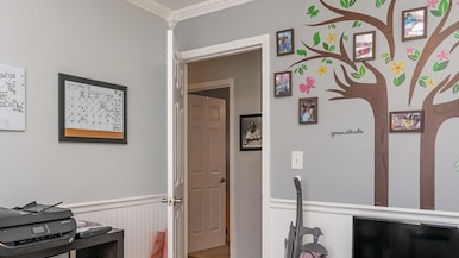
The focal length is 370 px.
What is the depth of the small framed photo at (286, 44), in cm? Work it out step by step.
Endpoints: (285, 29), (285, 55)
Actual span ~ 19.1 cm
Apparent span = 55 - 29 = 26 px
Distance = focal length * actual span / apparent span = 370 * 19.1 / 26 = 271.8 cm
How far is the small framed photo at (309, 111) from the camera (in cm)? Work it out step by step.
Endpoints: (308, 97), (308, 124)
Actual span ~ 19.0 cm
Apparent span = 124 - 97 = 27 px
Distance = focal length * actual span / apparent span = 370 * 19.0 / 27 = 260.4 cm
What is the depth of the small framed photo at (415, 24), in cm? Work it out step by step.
Endpoints: (414, 8), (414, 39)
Actual span ~ 18.8 cm
Apparent span = 39 - 8 = 31 px
Distance = focal length * actual span / apparent span = 370 * 18.8 / 31 = 224.4 cm
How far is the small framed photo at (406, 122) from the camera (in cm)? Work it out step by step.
Endpoints: (389, 122), (423, 121)
Actual span ~ 20.6 cm
Apparent span = sqrt((423 - 389)**2 + (122 - 121)**2) = 34 px
Distance = focal length * actual span / apparent span = 370 * 20.6 / 34 = 224.2 cm
